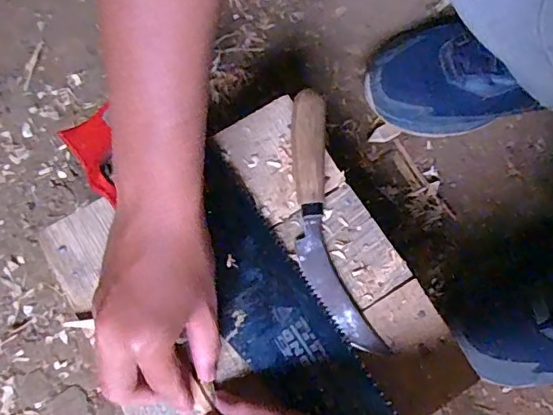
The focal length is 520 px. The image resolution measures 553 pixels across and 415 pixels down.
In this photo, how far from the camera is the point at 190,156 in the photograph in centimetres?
29.3

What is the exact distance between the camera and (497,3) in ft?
1.139

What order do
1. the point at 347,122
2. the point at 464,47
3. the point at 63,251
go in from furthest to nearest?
the point at 347,122
the point at 464,47
the point at 63,251

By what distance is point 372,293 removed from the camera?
399 mm

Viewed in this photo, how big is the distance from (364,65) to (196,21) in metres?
0.328

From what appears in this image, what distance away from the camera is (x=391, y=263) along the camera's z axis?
40.5 centimetres

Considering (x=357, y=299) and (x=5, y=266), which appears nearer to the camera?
(x=357, y=299)

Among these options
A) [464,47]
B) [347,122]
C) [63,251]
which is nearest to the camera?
[63,251]

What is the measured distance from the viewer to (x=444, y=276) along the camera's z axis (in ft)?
1.637

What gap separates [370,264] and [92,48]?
0.368 meters

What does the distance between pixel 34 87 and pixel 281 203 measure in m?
0.313

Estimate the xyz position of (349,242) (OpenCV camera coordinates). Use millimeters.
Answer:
(57, 27, 405)

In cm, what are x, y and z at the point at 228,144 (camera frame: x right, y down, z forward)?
(-3.8, -5.0, 41.4)

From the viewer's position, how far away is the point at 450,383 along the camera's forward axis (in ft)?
1.264

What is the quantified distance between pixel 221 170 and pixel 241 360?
145 millimetres

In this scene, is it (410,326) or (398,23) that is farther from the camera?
(398,23)

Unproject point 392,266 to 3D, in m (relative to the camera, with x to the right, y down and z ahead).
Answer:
(0.091, 0.046, 0.405)

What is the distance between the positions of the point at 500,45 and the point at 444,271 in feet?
0.712

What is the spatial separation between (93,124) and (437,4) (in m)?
0.388

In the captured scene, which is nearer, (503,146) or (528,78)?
(528,78)

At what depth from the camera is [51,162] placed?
0.522 metres

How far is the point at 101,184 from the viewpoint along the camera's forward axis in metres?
0.382

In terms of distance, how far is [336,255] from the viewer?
1.318 feet
